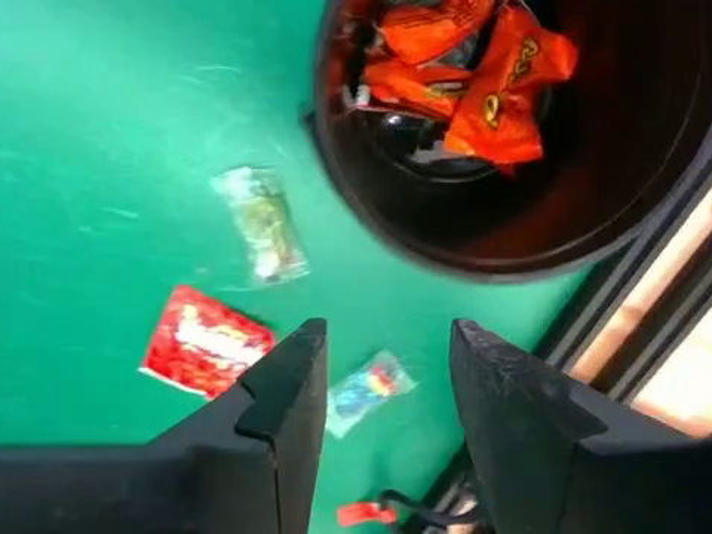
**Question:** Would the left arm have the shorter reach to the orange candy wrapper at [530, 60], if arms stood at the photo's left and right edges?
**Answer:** No.

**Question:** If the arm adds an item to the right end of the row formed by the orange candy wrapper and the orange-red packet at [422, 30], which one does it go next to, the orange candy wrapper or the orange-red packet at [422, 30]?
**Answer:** The orange candy wrapper.

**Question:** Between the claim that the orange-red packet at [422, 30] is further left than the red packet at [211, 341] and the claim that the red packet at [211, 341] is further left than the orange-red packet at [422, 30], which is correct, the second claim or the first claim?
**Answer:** The second claim.

